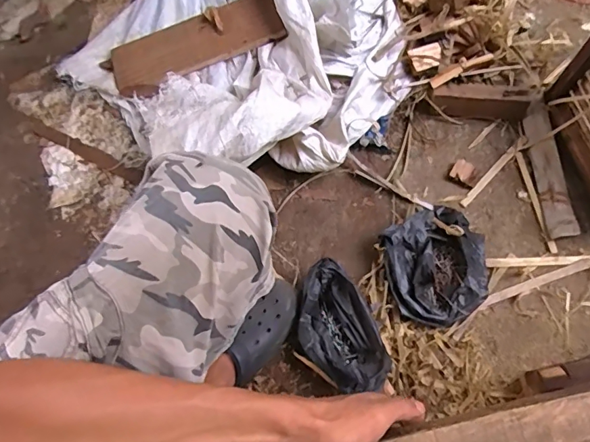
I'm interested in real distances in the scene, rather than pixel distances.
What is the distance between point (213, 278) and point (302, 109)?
1.497 ft

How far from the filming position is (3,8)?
112.1 cm

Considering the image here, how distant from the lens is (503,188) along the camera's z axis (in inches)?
33.67

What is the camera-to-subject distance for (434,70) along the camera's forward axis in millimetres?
904

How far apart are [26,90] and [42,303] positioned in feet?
2.726

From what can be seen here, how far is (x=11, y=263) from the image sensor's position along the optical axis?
0.897 meters

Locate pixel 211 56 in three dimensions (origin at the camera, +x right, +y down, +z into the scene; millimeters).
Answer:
(-178, -352, 985)

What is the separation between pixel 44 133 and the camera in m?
0.986

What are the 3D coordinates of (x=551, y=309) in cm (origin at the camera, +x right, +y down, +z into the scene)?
(43.1, 15.0, 76.6)

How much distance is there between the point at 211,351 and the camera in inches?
17.99

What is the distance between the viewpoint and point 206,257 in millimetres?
386

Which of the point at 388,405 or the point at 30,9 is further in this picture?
the point at 30,9

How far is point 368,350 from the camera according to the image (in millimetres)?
745

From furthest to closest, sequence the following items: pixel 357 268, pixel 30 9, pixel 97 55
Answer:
pixel 30 9, pixel 97 55, pixel 357 268

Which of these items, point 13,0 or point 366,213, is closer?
point 366,213

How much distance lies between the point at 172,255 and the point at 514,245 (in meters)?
0.659

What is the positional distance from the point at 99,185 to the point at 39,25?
0.473 metres

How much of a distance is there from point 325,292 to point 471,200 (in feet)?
1.083

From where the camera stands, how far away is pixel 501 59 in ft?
2.993

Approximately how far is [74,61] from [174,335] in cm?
86.8

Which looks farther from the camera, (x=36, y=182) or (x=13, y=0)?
(x=13, y=0)

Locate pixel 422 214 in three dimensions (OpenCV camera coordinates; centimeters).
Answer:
(22.8, -1.1, 81.6)

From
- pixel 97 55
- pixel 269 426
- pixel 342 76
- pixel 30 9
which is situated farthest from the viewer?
pixel 30 9
